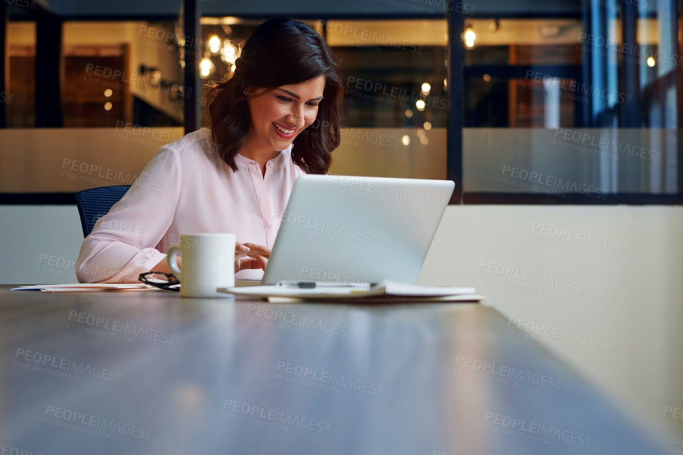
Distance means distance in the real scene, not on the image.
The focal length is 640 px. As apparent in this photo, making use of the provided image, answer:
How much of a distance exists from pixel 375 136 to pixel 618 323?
1496 millimetres

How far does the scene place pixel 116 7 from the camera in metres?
4.24

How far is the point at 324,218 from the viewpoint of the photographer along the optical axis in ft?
3.66

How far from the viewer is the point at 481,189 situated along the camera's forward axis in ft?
10.6

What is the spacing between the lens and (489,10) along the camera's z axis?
418 centimetres

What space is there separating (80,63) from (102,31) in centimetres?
26

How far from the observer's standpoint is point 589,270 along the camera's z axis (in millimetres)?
2896

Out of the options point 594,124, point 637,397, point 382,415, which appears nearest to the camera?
point 382,415

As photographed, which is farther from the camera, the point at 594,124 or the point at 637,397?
the point at 594,124

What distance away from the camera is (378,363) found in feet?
1.65

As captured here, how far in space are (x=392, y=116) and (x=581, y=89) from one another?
48.9 inches

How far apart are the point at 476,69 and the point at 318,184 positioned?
2932mm

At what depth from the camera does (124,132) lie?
3.32m

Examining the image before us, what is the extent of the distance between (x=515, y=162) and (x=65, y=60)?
2961mm

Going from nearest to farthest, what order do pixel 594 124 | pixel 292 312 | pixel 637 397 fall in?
pixel 292 312
pixel 637 397
pixel 594 124

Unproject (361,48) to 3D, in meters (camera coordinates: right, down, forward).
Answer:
(0.14, -1.32, 4.71)

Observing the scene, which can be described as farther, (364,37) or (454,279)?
(364,37)

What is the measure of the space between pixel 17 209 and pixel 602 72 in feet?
10.2

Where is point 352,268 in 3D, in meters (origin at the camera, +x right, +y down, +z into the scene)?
(0.02, 0.08, 1.22)

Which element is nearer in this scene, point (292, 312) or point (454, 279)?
point (292, 312)

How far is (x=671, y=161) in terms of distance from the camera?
3228 mm

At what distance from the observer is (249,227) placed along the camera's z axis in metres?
1.83

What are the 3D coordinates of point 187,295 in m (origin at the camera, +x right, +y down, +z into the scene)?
(-0.27, 0.12, 1.12)
